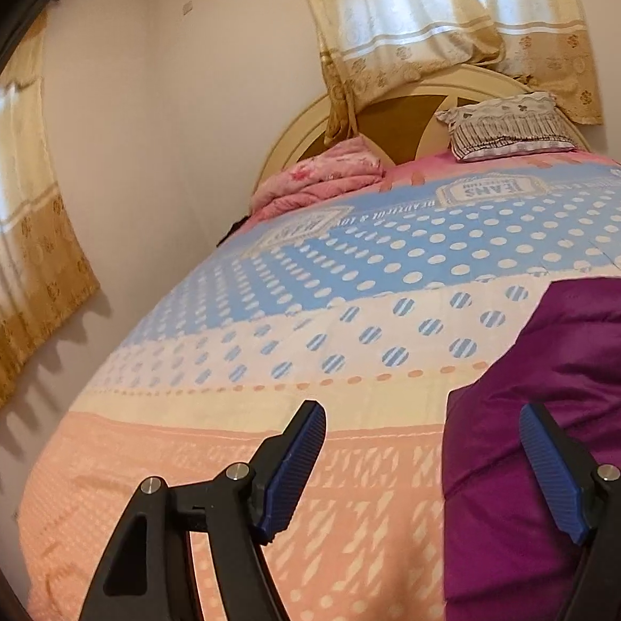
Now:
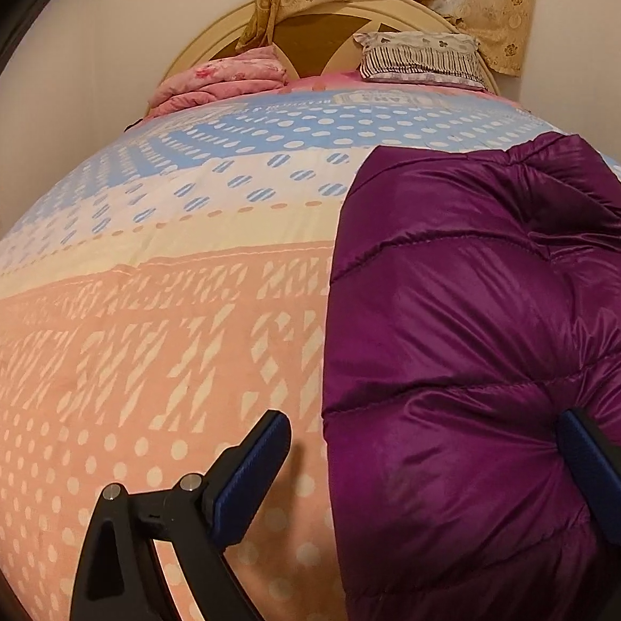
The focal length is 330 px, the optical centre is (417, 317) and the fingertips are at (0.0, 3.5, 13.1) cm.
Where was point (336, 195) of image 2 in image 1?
[467, 355]
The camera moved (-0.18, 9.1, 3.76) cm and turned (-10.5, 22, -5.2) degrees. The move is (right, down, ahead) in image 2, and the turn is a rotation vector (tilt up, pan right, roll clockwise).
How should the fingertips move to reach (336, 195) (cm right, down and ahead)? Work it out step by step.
In image 1: (467, 355)
Lens distortion: too large to triangulate
Depth by eye ≈ 28.4 cm
Right of the camera ≈ -7.5 cm
Down from the camera ≈ -11.4 cm
From the fingertips = (right, down, depth) − fingertips = (-7.5, -11.4, 28.4) − (0.0, 3.5, 13.1) = (-7.5, -14.9, 15.3) cm
If I closed now, would that point be between the fingertips? no
